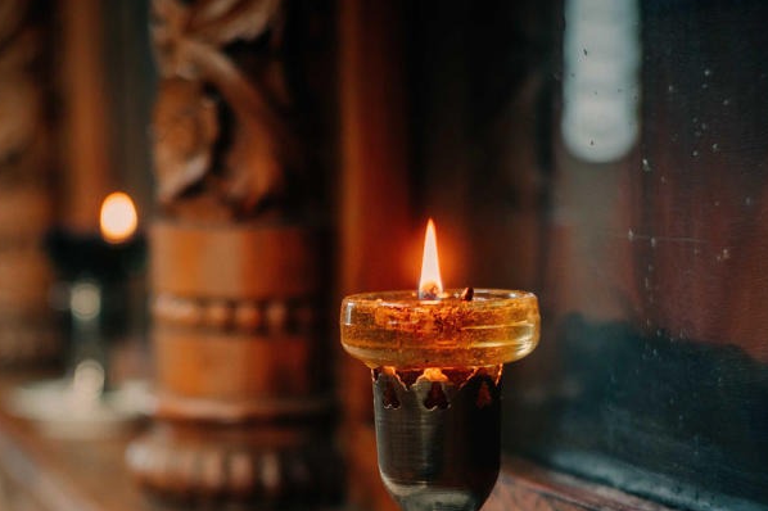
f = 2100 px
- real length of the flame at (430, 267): 3.3 centimeters.
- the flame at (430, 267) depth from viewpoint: 89.5 centimeters.
